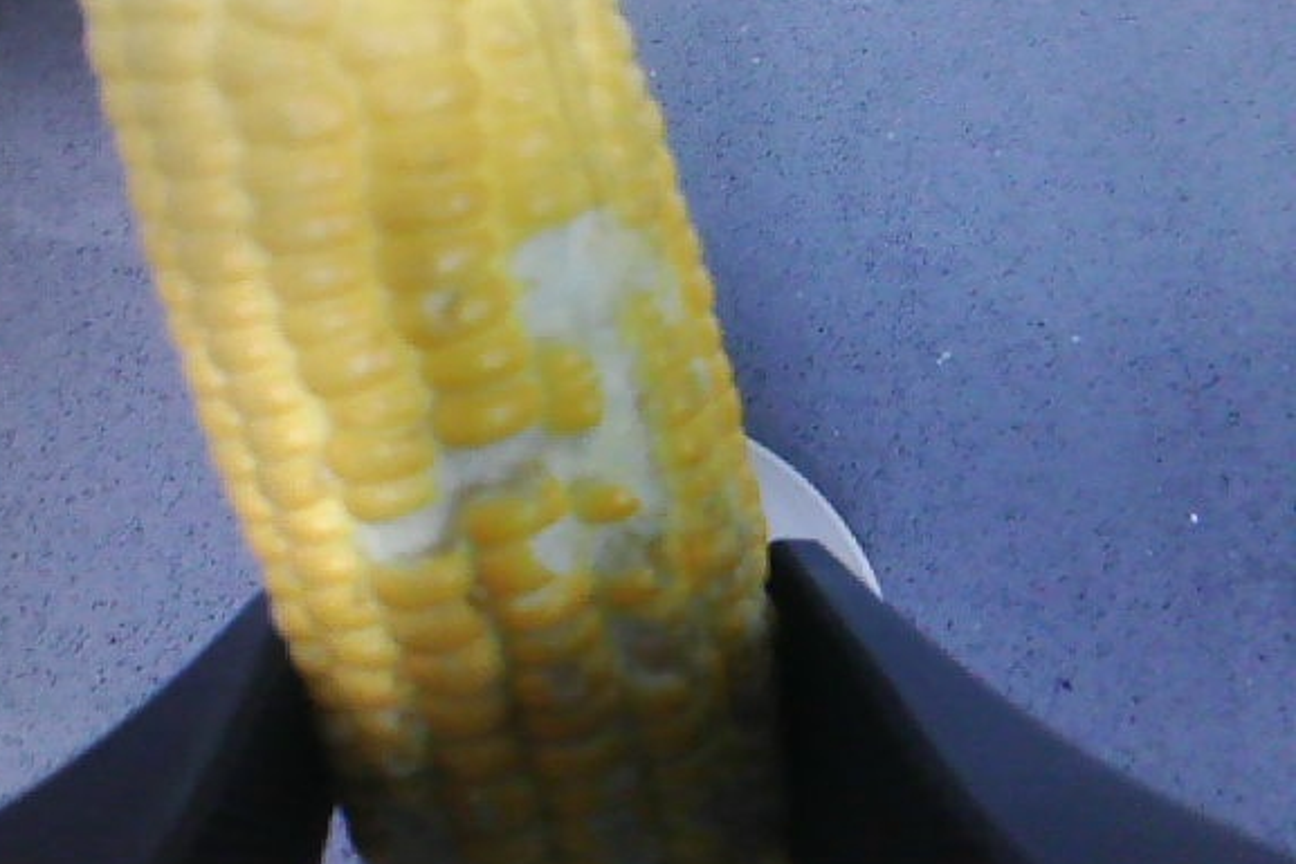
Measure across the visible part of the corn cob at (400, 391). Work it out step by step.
True size ~ 4.4 cm
Endpoints: (213, 447), (710, 299)
Size in the image = sqrt((710 - 213)**2 + (447 - 299)**2) = 519 px
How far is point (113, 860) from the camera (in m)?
0.07
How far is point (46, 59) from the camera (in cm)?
60.4
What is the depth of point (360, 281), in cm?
8.3
